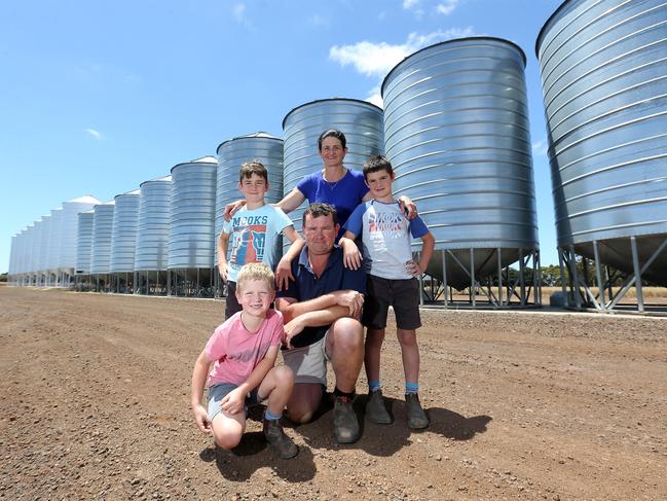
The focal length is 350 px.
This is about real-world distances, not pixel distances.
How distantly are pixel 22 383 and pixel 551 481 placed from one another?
16.6ft

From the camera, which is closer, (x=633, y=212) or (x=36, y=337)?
(x=36, y=337)

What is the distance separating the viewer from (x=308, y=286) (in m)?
2.97

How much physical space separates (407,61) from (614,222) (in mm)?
10354

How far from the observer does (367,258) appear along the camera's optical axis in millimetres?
3135

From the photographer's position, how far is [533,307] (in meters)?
14.7

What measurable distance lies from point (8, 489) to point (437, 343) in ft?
20.5

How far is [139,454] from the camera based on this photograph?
2.33 m

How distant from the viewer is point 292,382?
95.0 inches

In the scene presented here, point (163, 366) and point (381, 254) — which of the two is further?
point (163, 366)

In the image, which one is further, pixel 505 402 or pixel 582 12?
pixel 582 12

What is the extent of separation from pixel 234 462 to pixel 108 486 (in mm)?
701

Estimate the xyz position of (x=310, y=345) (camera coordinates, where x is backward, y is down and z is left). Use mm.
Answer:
(-2969, 807, 193)

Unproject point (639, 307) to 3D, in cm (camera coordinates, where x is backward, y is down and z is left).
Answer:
(-1035, 168, -911)

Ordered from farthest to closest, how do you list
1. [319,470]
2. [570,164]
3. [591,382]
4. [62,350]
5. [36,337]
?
1. [570,164]
2. [36,337]
3. [62,350]
4. [591,382]
5. [319,470]

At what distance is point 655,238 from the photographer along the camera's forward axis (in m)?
9.98

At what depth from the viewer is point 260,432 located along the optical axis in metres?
2.69

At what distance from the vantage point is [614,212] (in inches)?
413

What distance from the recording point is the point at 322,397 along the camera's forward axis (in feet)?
10.5

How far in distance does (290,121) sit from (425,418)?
69.8ft

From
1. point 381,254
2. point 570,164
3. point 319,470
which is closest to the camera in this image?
point 319,470

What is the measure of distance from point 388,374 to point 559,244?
11.9 m

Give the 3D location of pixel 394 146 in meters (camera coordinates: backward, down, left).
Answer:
(-15.91, -4.75, -2.77)
